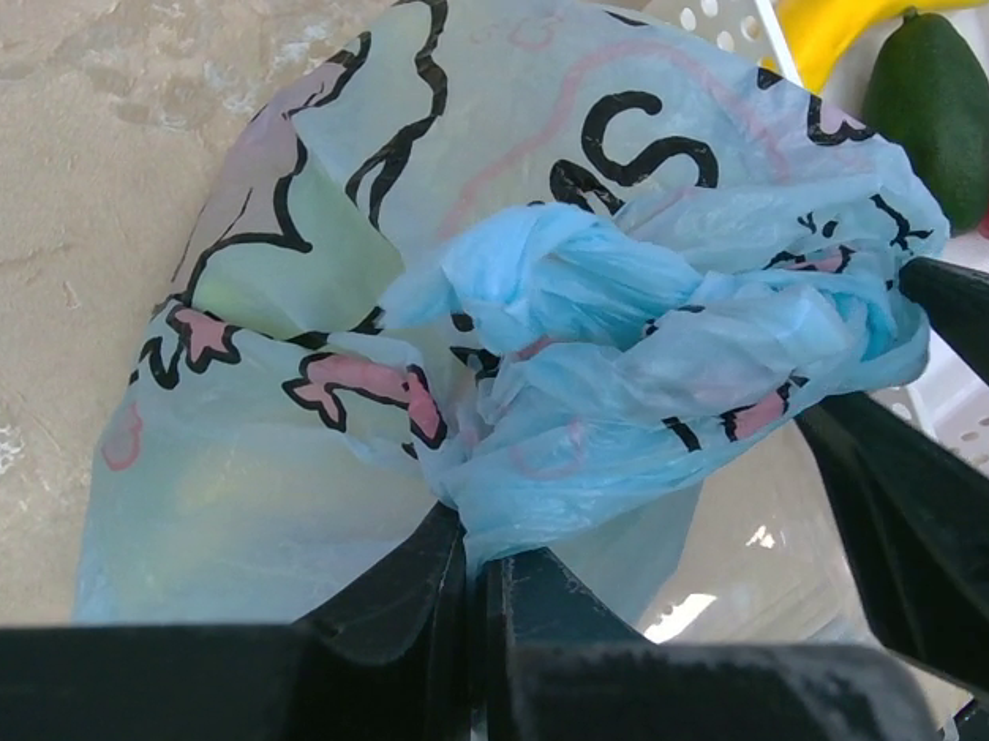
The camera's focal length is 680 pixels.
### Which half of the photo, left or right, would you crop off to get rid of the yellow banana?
Right.

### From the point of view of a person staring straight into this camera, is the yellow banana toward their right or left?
Left.

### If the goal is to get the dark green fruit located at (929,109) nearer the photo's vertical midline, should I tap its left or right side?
Right.

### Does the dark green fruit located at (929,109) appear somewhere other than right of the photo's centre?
No.

